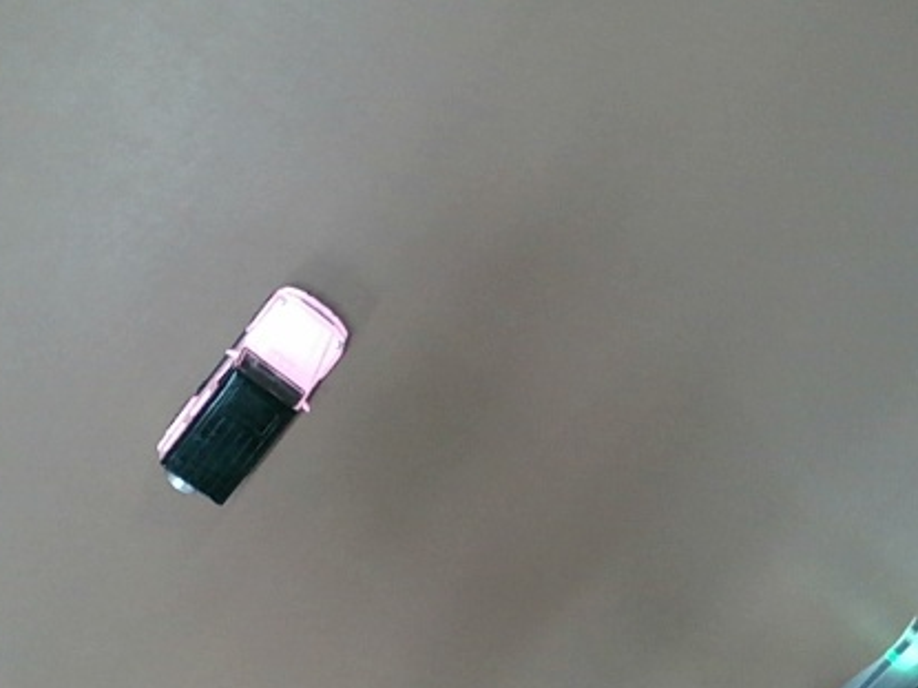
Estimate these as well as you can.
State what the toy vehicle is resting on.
A plain brownish-grey surface
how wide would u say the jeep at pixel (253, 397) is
0.054 m
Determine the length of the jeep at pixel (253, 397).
0.132 m
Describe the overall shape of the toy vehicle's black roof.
Roughly rectangular
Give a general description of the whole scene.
A small toy jeep with a pink hood and a black roof sits on a plain brownish-grey surface, seen from above. Part of an object with a glowing green light shows in the bottom right corner. The rest of the surface is empty.
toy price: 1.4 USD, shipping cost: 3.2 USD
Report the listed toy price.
The listed toy price is 1.4 USD.
